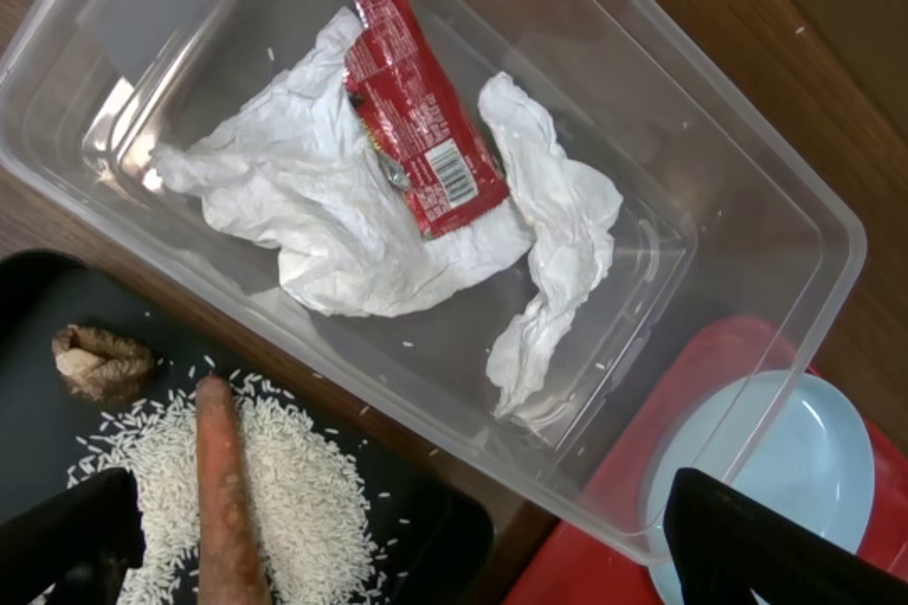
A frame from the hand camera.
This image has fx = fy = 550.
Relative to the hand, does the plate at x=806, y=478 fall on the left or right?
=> right
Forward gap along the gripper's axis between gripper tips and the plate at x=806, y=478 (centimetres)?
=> roughly 22.3 cm
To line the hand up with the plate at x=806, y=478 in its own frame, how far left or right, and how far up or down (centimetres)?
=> right: 28.6 cm, then down: 21.0 cm
